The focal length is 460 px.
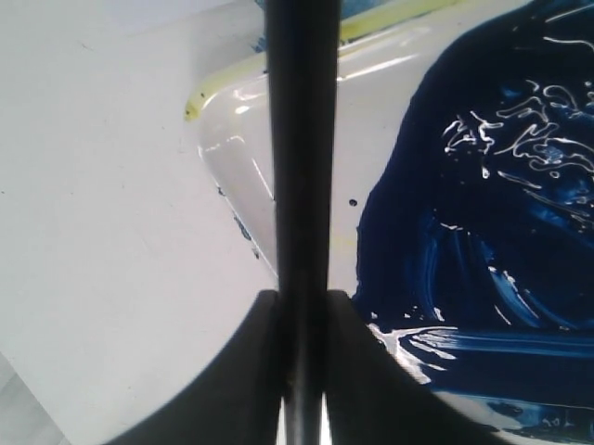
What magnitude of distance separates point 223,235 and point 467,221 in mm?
115

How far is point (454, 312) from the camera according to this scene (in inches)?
7.38

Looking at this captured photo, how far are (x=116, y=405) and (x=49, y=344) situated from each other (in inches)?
3.71

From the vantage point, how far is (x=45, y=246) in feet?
1.011

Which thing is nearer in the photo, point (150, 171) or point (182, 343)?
point (150, 171)

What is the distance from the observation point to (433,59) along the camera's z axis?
129 millimetres

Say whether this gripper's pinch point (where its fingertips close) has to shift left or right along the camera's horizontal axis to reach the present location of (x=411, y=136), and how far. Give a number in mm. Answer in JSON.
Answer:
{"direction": "right", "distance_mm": 35}

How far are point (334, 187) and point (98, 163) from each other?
0.125 meters

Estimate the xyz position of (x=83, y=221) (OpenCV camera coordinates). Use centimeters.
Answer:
(-12.3, 1.1, 26.8)

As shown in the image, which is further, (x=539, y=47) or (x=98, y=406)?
(x=98, y=406)

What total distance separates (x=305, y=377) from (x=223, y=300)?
157mm

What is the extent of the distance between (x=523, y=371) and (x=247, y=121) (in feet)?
0.501

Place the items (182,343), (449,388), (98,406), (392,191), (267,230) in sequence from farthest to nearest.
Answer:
(98,406) > (182,343) > (449,388) > (267,230) > (392,191)

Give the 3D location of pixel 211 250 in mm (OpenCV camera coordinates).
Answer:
(-44, 25, 234)

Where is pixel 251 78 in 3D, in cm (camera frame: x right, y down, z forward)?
(-1.5, -4.0, 14.8)

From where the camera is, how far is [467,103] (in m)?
0.133

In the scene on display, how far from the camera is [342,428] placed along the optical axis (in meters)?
0.081

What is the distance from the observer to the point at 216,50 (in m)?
0.159

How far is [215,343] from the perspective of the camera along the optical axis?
0.971 feet

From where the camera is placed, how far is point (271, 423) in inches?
3.54

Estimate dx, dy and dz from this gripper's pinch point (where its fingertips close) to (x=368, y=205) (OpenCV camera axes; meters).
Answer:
(0.026, -0.031, 0.052)

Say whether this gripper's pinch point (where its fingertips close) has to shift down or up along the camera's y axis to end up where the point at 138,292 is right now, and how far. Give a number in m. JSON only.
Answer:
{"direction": "down", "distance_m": 0.026}

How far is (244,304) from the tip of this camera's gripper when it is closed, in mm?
139

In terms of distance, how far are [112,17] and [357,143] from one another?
0.101m

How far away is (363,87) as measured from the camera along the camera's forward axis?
0.470 ft

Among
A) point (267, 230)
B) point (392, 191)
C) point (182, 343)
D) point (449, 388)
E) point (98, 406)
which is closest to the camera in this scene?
point (392, 191)

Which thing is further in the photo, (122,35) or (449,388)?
(449,388)
